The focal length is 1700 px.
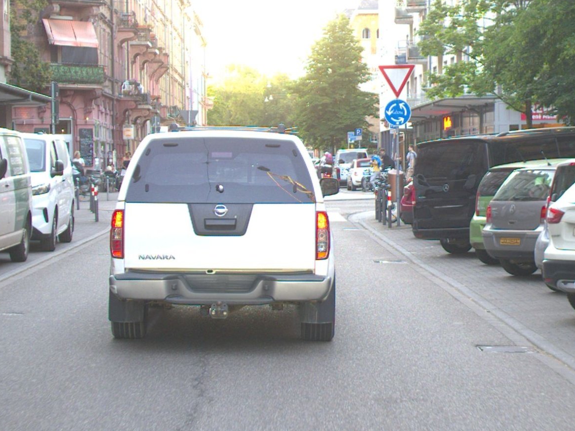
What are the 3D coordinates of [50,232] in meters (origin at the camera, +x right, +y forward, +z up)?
(-3.53, 25.52, -0.25)

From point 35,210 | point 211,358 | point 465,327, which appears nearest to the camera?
point 211,358

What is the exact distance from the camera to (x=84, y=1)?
70.7 m

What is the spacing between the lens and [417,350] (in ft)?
45.7

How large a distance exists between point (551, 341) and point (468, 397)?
3733 millimetres

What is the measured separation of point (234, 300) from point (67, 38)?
5843 centimetres

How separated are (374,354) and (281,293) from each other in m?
1.12

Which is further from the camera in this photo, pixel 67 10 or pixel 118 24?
pixel 118 24

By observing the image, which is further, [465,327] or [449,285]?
[449,285]

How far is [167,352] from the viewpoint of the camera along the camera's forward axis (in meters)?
13.6

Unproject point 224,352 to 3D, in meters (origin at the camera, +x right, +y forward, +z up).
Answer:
(-0.50, 13.66, -1.09)

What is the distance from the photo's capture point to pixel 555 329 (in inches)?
618

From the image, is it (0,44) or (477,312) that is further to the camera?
(0,44)

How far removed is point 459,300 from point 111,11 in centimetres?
5459

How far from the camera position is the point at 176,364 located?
12.9 m

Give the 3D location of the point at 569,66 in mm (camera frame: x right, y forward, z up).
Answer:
(6701, 40114, 3532)

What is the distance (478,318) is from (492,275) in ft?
18.8

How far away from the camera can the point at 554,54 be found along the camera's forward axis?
36584mm

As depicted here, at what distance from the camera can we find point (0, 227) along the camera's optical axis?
21.6 meters

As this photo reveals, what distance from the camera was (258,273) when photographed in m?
13.0

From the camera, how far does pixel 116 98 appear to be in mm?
75132

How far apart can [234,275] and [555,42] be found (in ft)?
76.5

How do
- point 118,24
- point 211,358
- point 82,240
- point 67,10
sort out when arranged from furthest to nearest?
point 118,24, point 67,10, point 82,240, point 211,358
